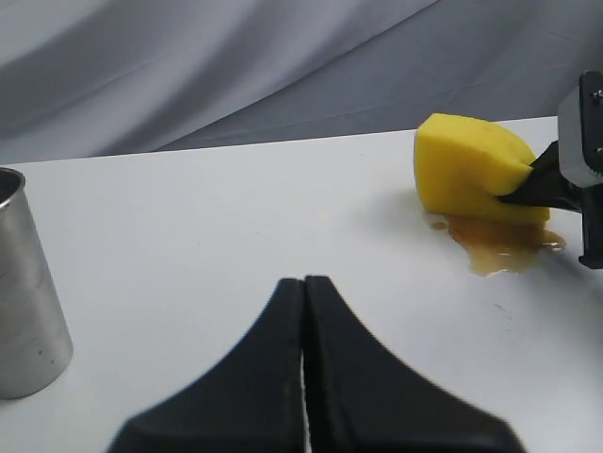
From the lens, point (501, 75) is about 112.4 cm away.
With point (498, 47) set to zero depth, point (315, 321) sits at -99.4 cm.
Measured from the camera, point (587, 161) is 29.7 cm away.
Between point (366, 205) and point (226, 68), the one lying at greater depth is point (226, 68).
